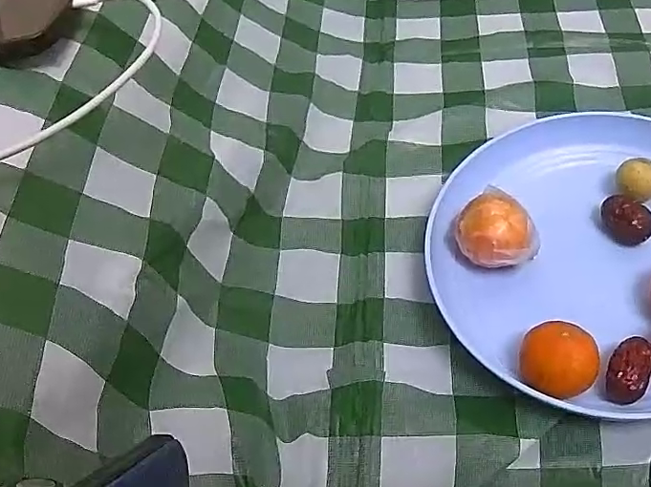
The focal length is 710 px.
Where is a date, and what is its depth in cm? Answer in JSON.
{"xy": [633, 359], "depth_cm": 31.1}
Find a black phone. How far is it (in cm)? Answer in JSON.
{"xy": [1, 18], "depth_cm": 28.8}
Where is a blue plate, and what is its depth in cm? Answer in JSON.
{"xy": [558, 165], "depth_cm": 40.2}
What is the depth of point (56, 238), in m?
0.257
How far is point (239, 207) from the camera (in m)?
0.361
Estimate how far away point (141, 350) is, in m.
0.269
